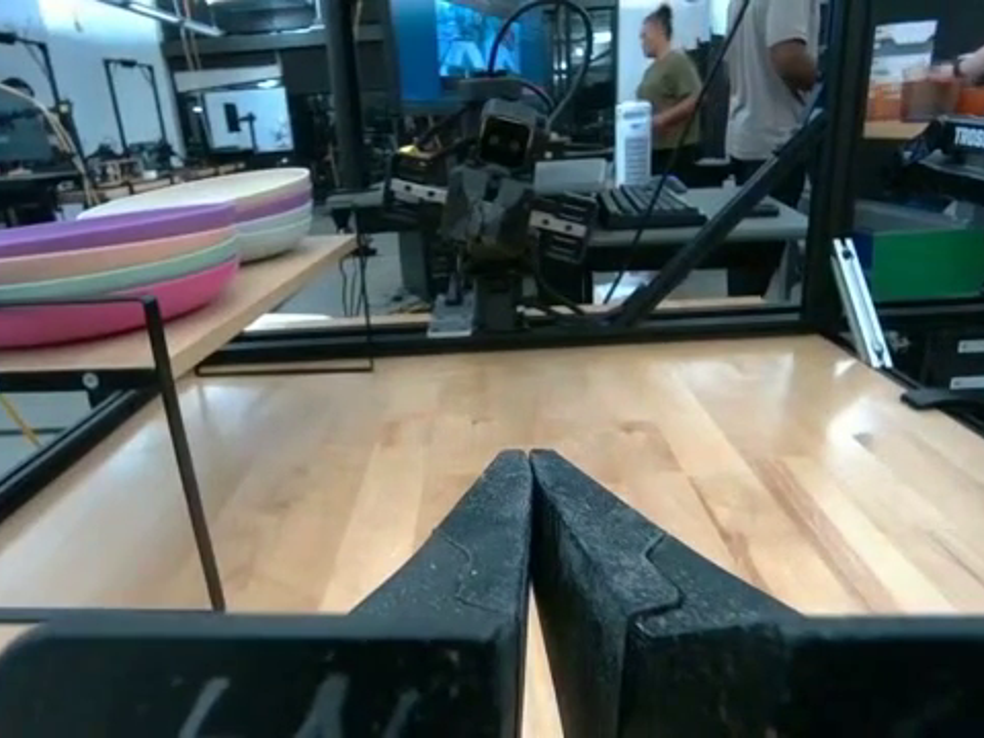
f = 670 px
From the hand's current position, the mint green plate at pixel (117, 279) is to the left.
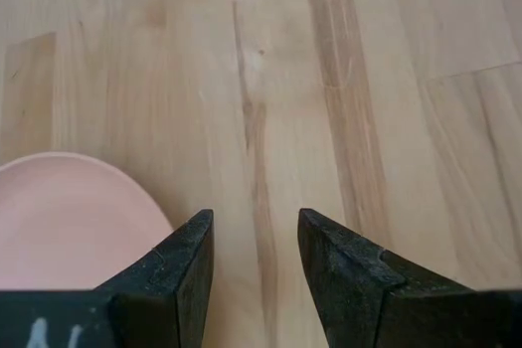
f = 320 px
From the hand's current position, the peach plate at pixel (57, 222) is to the left.
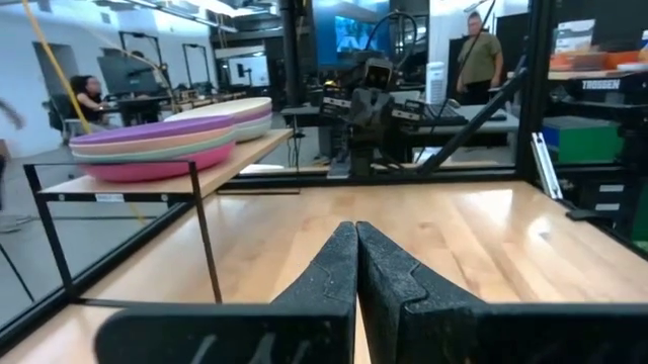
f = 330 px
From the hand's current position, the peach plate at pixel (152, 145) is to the left.
